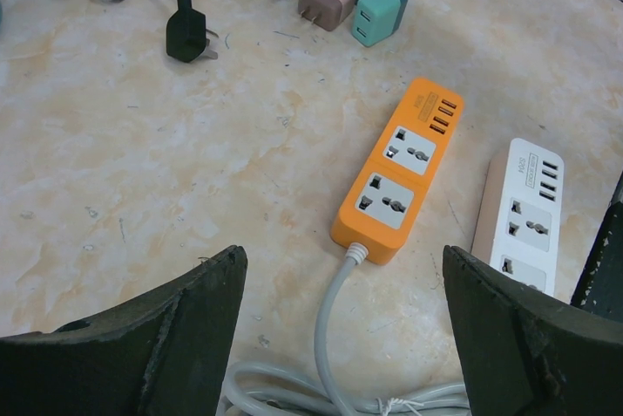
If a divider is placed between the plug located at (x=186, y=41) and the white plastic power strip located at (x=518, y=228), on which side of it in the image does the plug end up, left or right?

Left

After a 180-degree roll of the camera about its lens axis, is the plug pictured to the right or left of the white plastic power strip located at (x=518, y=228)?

Right

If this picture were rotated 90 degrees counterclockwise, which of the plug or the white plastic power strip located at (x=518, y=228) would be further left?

The plug

